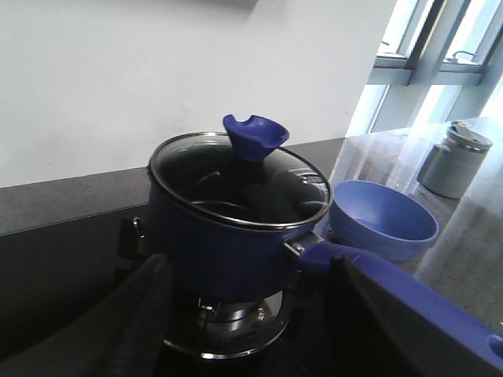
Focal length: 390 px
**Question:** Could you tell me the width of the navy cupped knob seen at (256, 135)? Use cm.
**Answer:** around 4.9 cm

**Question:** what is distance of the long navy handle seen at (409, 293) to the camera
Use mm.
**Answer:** around 224 mm

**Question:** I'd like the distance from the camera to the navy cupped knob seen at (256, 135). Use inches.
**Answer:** around 13.6 in

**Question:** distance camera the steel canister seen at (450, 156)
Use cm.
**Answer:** around 74.1 cm

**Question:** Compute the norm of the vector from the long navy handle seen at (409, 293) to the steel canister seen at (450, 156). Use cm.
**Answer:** around 59.9 cm

